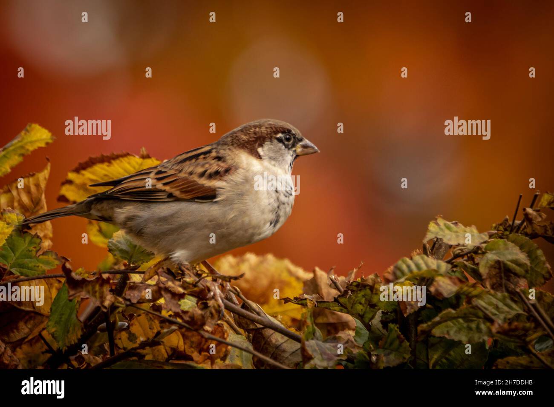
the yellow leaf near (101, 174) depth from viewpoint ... 38.5 centimeters.
